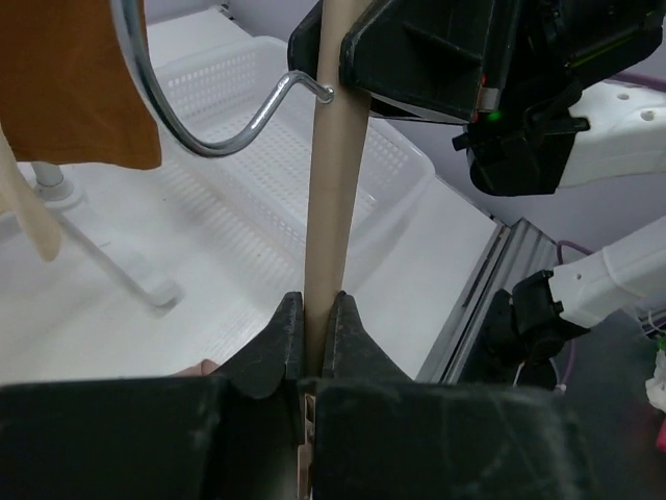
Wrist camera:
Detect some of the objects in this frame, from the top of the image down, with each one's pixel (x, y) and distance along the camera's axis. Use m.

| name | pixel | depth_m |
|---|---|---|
| white plastic basket | [215, 93] | 0.592 |
| brown cloth | [68, 94] | 0.293 |
| white metal stand | [63, 195] | 0.449 |

